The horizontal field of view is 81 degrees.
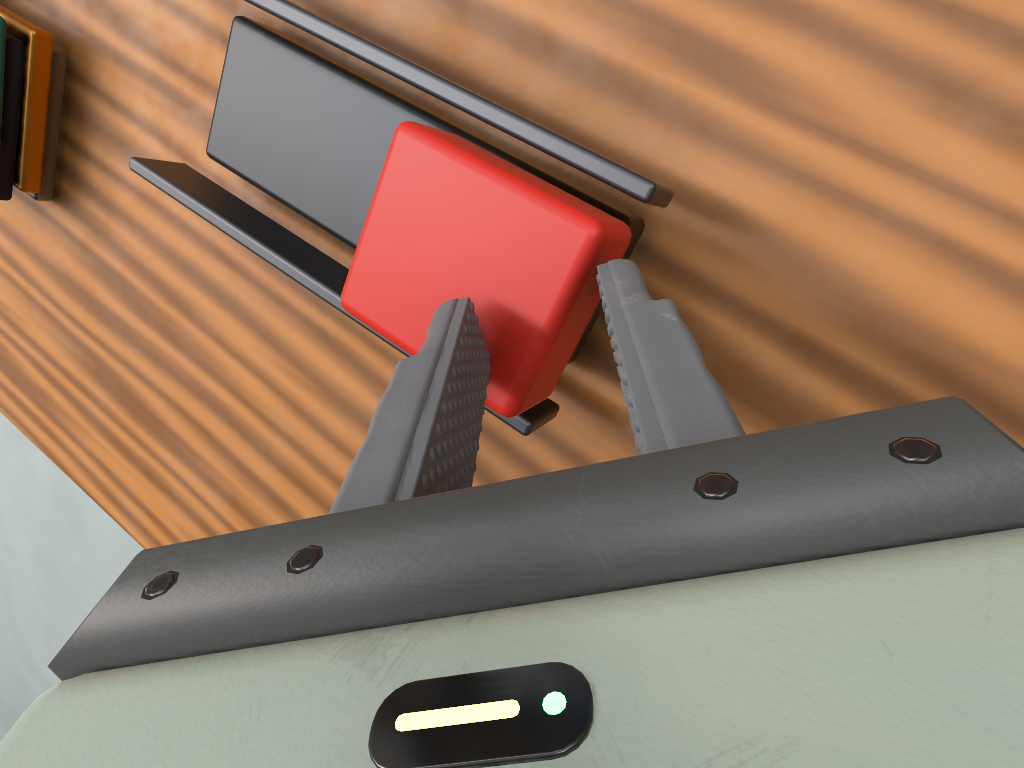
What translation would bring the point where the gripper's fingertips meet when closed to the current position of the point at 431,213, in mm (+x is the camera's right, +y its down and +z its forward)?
(-35, -34, 7)

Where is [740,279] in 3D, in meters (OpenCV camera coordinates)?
(0.088, -0.040, 0.232)

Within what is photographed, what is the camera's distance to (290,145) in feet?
0.93

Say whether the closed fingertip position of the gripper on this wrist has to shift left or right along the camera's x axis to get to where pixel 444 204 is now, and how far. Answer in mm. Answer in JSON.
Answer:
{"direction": "left", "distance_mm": 30}

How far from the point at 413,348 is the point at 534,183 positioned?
67mm

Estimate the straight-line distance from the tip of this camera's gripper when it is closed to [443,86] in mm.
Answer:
94

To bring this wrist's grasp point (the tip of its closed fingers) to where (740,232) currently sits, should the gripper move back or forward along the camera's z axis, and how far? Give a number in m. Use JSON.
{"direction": "forward", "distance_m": 0.044}

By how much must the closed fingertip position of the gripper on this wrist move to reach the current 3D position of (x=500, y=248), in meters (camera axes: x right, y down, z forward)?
(-0.012, -0.021, -0.001)

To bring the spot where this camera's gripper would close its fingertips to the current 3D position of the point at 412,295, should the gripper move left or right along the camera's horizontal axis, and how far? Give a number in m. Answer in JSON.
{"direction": "left", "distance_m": 0.042}

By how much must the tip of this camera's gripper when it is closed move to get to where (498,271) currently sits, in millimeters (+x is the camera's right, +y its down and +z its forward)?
(-13, -14, 1)

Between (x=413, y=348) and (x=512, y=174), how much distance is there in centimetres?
6.6

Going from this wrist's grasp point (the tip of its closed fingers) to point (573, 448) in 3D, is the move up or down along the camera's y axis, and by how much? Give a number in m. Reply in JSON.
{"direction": "down", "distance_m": 0.051}

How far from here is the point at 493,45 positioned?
25.6 centimetres

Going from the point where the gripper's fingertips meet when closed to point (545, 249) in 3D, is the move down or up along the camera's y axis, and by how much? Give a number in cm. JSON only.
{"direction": "up", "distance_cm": 1.9}

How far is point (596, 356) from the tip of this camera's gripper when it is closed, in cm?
8.5

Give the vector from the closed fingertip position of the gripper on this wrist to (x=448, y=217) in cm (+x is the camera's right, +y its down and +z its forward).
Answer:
(-2.9, -3.2, 0.4)

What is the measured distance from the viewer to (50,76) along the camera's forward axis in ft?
1.23

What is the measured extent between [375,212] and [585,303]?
0.08 metres

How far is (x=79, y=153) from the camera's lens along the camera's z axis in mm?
392

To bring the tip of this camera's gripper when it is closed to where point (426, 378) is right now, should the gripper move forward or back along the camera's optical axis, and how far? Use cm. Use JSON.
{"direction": "back", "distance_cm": 4.8}
